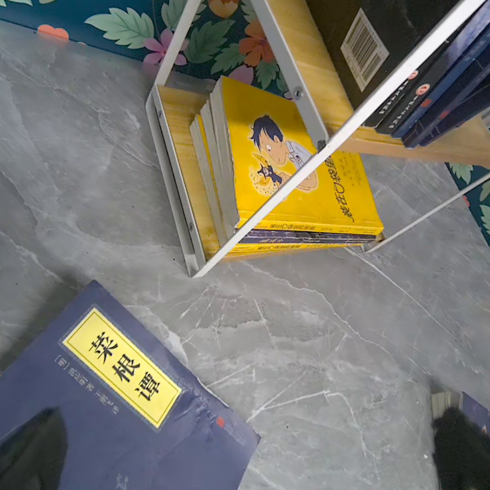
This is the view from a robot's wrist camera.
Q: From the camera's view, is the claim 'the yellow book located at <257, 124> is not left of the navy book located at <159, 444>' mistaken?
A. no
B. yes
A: A. no
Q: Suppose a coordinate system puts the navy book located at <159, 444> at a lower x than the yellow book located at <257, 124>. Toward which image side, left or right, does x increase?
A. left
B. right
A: B. right
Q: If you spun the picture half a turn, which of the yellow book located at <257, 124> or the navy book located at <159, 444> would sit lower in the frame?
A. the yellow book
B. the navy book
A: A. the yellow book
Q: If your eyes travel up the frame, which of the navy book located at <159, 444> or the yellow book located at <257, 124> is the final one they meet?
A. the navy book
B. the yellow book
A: B. the yellow book
